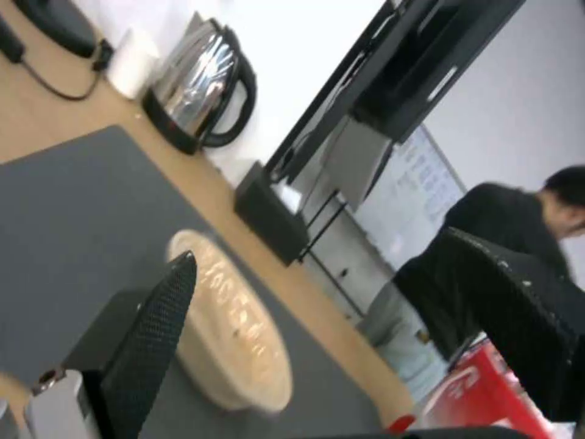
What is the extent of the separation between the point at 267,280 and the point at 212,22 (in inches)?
17.56

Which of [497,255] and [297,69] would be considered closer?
[497,255]

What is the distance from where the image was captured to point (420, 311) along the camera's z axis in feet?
4.224

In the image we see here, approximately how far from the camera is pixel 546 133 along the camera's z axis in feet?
8.442

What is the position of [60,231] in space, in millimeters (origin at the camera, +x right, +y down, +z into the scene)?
(-249, 9, 315)

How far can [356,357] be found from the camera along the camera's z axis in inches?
33.62

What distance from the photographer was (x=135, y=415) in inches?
3.10

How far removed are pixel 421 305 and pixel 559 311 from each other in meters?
1.336

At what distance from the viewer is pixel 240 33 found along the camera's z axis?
762 mm

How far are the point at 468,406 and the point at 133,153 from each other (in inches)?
28.86

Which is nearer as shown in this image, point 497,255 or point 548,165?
point 497,255

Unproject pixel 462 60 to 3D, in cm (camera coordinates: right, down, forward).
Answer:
(43.4, -30.6, 74.9)

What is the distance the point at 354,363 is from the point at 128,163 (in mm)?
666

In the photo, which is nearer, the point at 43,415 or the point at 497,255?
the point at 43,415

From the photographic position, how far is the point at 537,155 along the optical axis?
103.35 inches

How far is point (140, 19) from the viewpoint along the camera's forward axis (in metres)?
0.744

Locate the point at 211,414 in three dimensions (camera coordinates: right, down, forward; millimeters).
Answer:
(-92, 166, 334)

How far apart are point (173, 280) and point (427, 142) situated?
9.352 feet

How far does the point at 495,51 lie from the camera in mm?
2411

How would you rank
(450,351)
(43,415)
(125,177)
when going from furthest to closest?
1. (450,351)
2. (125,177)
3. (43,415)

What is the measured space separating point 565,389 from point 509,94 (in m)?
3.115

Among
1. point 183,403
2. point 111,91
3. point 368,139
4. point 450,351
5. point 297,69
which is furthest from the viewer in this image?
point 368,139

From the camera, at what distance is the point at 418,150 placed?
2.629 metres
